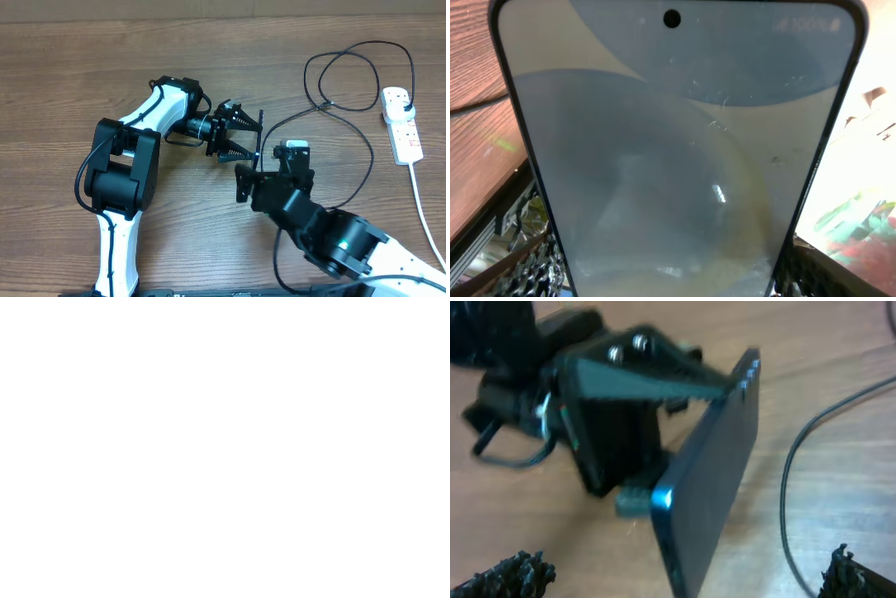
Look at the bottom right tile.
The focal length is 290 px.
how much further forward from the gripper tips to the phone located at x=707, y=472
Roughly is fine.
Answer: 4 cm
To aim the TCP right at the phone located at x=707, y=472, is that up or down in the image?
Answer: Up
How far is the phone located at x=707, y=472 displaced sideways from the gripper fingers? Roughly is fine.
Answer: Right by 1 cm
